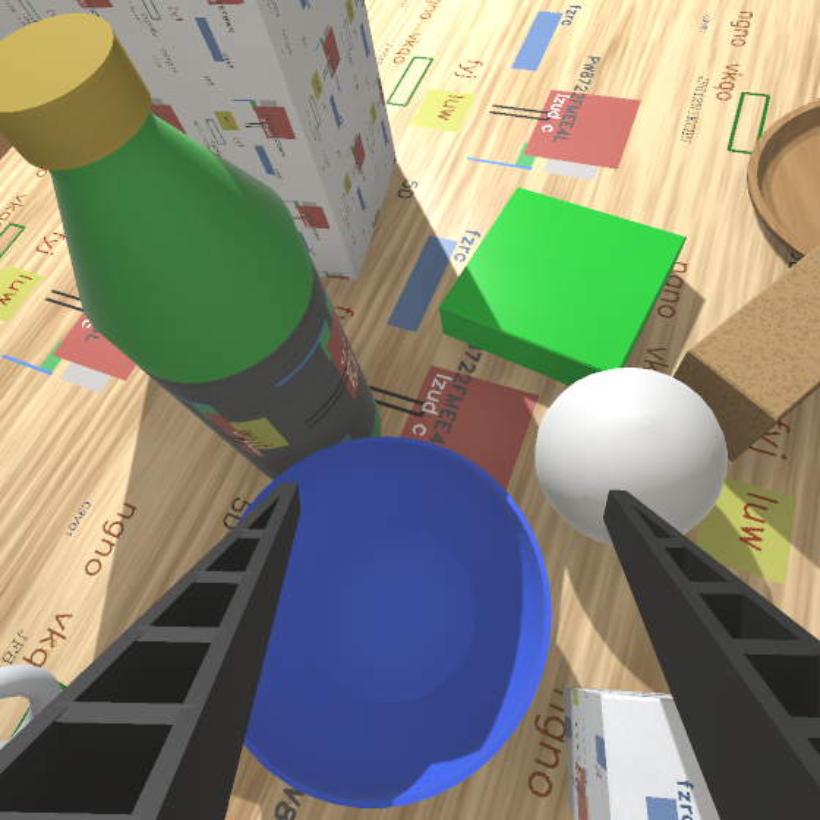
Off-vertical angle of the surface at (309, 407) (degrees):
0
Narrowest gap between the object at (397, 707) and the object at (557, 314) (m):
0.070
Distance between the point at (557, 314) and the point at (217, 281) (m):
0.161
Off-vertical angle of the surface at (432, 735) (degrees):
38
